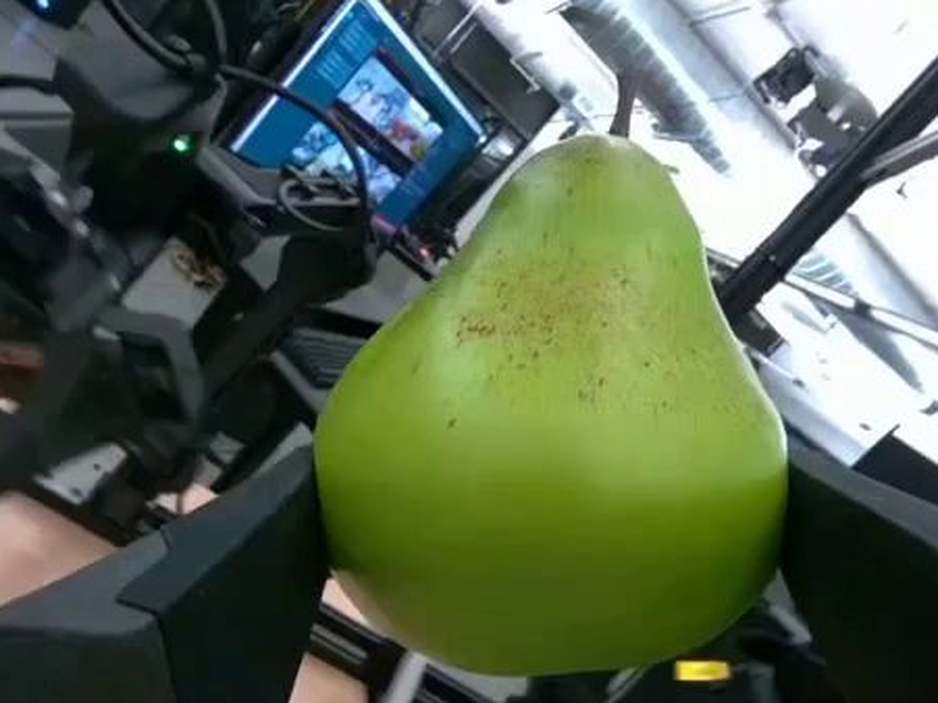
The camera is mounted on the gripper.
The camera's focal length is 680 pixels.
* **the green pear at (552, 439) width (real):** 6.3 cm.
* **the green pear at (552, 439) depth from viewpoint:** 8.3 cm.
